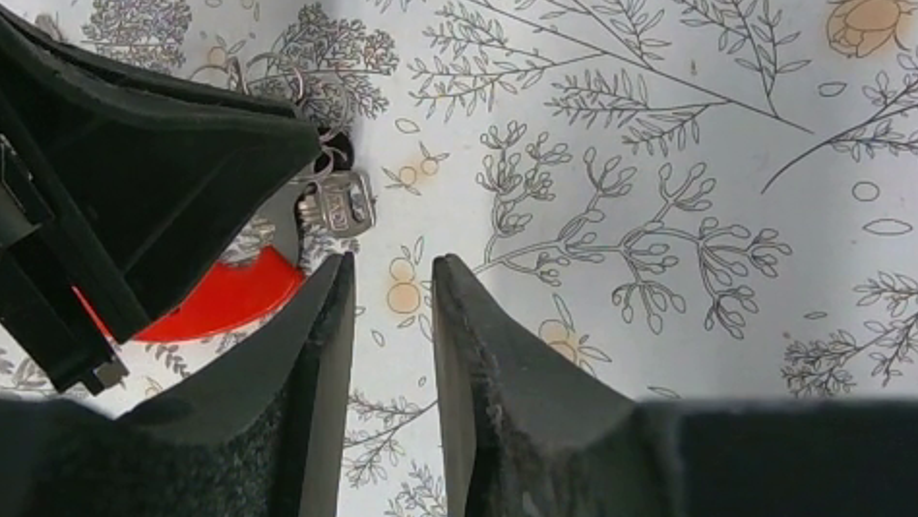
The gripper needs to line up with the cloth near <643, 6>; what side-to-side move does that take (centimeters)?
My estimate is 7.8 centimeters to the right.
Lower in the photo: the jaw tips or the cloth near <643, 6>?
The jaw tips are lower in the photo.
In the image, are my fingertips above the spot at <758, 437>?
Yes.
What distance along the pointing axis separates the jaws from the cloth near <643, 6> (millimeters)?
It's 112 millimeters.
